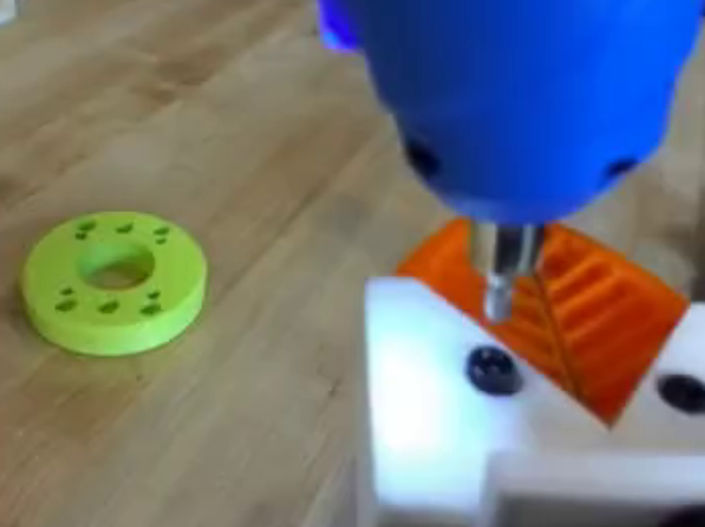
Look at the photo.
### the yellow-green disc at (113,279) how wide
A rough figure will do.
9 centimetres

